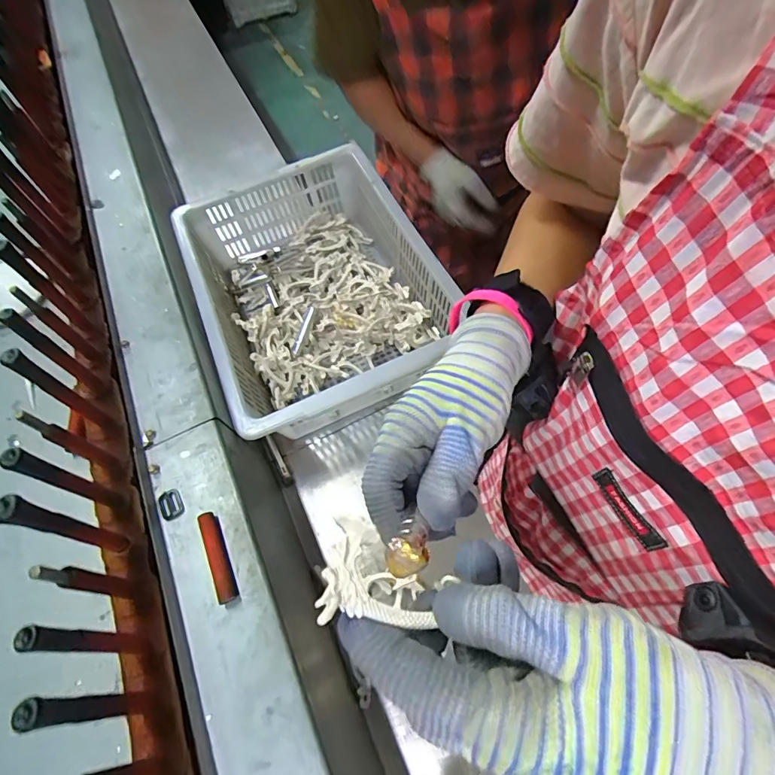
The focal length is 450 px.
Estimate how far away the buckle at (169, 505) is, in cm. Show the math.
Edge pixels: (165, 491), (175, 519)
Actual size: about 3.3 cm
Apparent size = sqrt((175 - 165)^2 + (519 - 491)^2) = 30 px
Depth = focal length * actual size / apparent size = 450 * 3.3 / 30 = 49.5 cm
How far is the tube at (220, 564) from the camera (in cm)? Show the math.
Edge pixels: (206, 512), (229, 603)
Actual size: about 9.7 cm
Apparent size = sqrt((229 - 206)^2 + (603 - 512)^2) = 94 px
Depth = focal length * actual size / apparent size = 450 * 9.7 / 94 = 46.4 cm
